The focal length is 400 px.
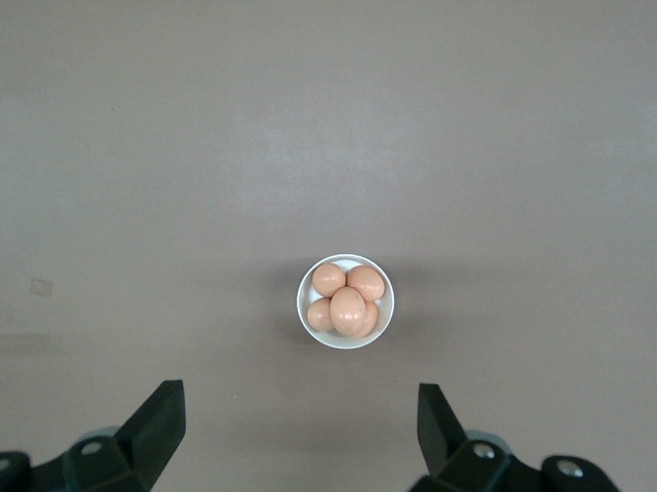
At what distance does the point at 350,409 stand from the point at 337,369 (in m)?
0.061

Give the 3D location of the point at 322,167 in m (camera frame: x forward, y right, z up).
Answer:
(0.520, -0.011, 0.105)

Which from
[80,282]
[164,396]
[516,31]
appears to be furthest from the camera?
[80,282]

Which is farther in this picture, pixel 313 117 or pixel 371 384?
pixel 371 384

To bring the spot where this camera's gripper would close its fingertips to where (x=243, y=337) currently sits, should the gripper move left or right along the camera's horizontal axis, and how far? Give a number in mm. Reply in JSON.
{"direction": "left", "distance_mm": 109}

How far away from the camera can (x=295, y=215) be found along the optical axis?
52.7cm

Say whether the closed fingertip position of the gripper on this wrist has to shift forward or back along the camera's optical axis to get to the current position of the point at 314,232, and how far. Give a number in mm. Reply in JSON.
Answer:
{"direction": "forward", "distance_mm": 365}

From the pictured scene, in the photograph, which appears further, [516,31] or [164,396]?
[516,31]

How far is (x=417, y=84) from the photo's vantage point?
0.509m

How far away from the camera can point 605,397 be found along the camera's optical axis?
549 mm

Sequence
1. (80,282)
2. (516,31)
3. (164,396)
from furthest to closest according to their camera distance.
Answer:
1. (80,282)
2. (516,31)
3. (164,396)

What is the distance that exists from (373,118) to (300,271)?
0.222 meters

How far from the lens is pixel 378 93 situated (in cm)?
51.0

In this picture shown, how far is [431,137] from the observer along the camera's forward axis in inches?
20.28

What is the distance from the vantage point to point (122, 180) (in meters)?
0.524

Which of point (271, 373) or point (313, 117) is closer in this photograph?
point (313, 117)

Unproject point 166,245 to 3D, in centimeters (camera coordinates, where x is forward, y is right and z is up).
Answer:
(53.2, -22.1, 0.3)

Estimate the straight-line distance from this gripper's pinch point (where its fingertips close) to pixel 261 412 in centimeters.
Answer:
43.6

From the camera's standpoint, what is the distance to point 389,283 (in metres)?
0.497

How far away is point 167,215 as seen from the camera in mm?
528

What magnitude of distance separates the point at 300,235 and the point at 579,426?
0.475 meters

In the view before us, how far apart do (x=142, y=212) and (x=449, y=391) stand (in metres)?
0.484

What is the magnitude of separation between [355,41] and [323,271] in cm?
29.5

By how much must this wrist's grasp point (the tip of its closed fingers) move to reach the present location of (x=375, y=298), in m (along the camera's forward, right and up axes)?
(0.324, 0.065, -0.003)

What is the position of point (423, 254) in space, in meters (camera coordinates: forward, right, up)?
(0.531, 0.123, -0.010)

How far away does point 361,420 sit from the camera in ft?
1.822

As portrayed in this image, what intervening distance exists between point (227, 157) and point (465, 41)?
0.340 metres
